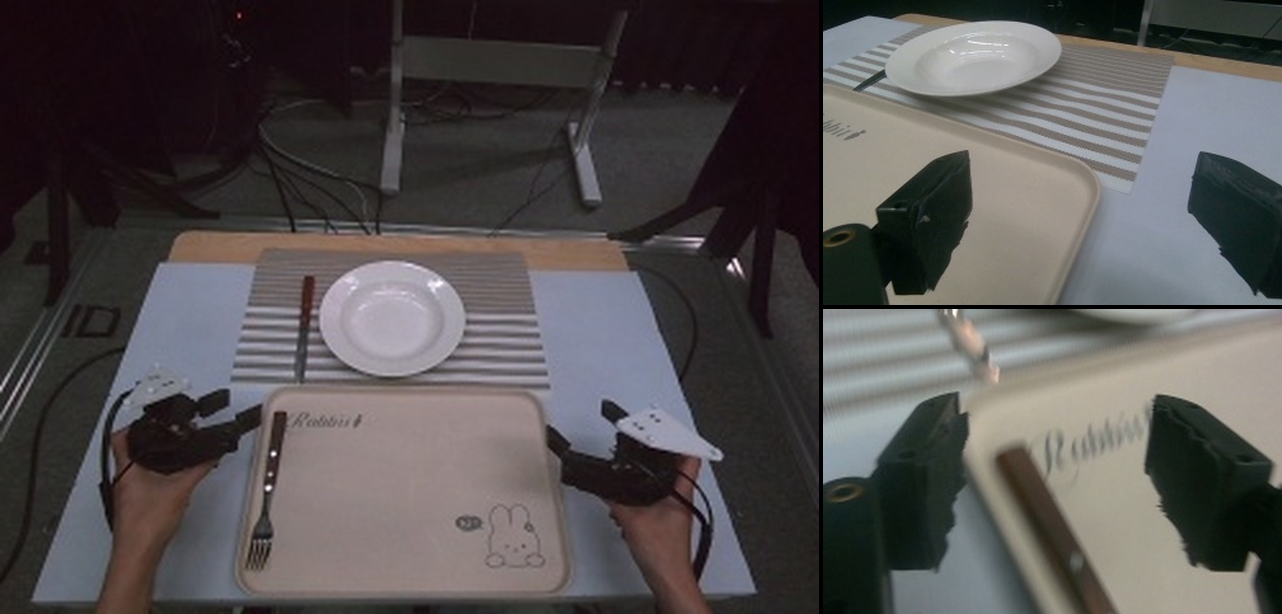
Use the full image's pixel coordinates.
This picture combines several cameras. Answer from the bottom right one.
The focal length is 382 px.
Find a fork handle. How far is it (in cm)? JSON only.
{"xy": [1047, 511], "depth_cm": 18.0}
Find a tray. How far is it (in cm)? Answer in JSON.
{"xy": [1265, 400], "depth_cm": 28.6}
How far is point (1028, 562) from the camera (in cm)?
16.2
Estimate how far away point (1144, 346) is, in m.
0.265
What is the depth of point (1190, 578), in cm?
18.2
